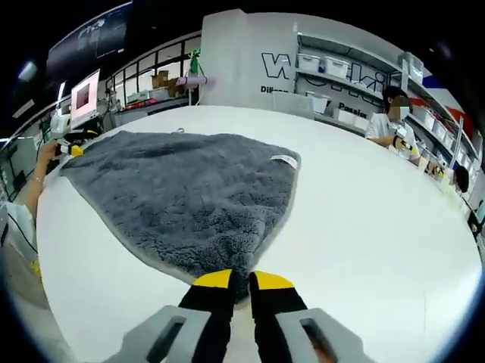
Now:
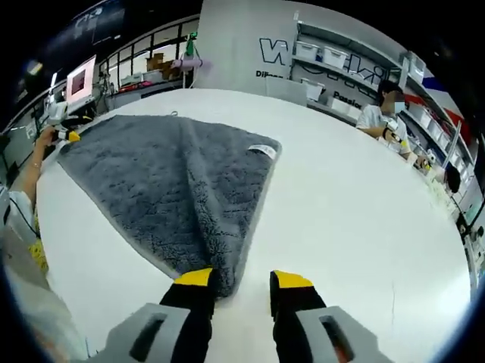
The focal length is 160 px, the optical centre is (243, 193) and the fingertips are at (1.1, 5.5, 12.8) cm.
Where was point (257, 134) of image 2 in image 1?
[275, 146]
